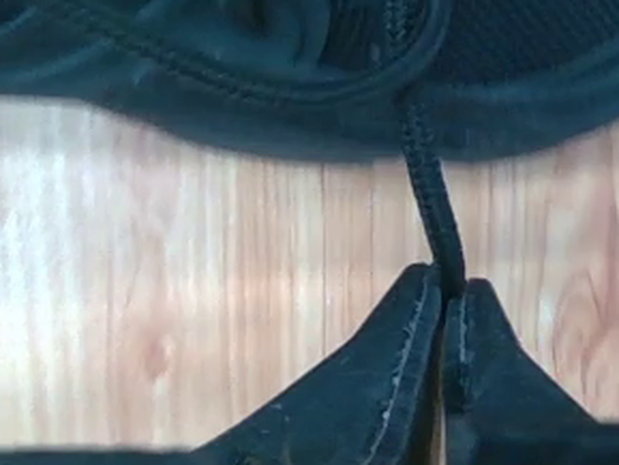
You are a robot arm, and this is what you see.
What's the depth of the point at x=125, y=78 in this frame in cm?
13.5
What's the depth of the point at x=283, y=318 in this frame in cm?
21.0
What's the depth of the point at x=384, y=331 in this frame in cm?
11.9
What's the depth of the point at x=133, y=249 in this frame in cm?
20.5
What's the depth of the point at x=602, y=170 in this frame in cm?
20.8
What's the depth of the point at x=71, y=406 in this frame in cm?
21.1
Report the depth value at the point at x=416, y=41. Answer in cm.
13.0
